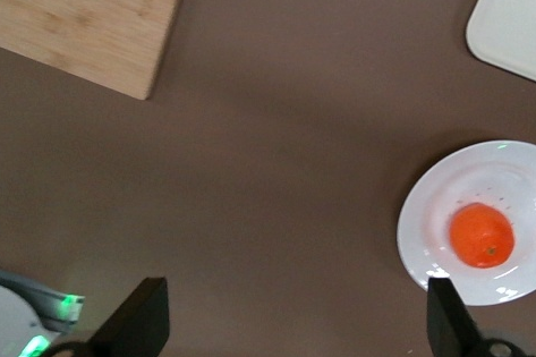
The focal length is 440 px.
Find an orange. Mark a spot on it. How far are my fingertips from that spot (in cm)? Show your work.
Where the fingertips would meet: at (299, 286), depth ~ 16.4 cm
Orange: at (481, 236), depth ~ 50.8 cm
Ahead = object depth - fingertip depth = 50.8 - 16.4 = 34.4 cm
Right of the fingertips ~ 19.0 cm
Down from the fingertips ~ 7.2 cm
Distance = sqrt(ahead**2 + right**2 + down**2) = sqrt(34.4**2 + 19.0**2 + 7.2**2) = 40.0 cm
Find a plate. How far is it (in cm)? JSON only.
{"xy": [533, 188], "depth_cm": 53.4}
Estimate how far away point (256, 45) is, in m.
0.472
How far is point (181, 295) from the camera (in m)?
0.573
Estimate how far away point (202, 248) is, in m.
0.551
